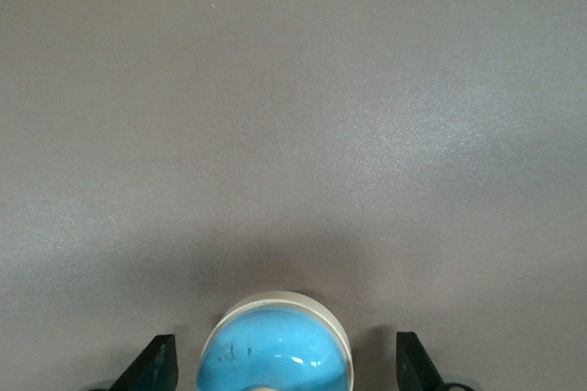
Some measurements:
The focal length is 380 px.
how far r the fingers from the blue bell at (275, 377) It measures 3.6 centimetres.
